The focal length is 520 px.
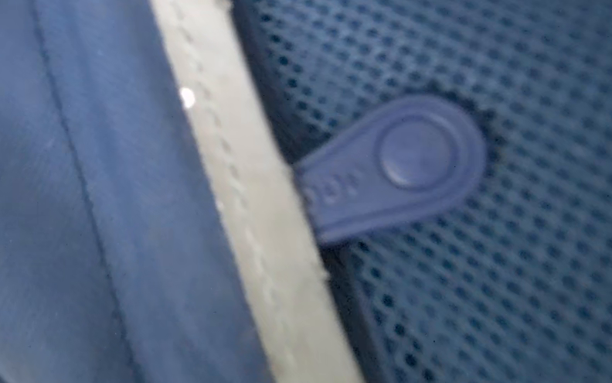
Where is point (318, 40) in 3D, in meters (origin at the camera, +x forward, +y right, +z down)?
(0.067, 0.001, -0.018)

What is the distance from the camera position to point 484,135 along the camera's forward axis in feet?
0.221

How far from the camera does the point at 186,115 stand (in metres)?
0.066

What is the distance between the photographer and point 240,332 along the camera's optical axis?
0.076m

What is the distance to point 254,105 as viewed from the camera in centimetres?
6.6

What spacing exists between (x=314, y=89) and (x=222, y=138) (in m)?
0.013

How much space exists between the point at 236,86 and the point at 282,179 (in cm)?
1.3

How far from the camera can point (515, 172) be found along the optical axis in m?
0.068

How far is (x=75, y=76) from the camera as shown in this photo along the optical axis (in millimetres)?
69

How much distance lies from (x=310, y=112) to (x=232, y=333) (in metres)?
0.031

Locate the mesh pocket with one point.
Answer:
[595, 5]

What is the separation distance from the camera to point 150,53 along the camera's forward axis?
0.066m

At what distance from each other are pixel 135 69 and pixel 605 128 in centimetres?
5.3

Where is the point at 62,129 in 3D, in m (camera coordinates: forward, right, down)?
(0.071, -0.036, -0.008)

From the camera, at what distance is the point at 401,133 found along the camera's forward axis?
66 mm
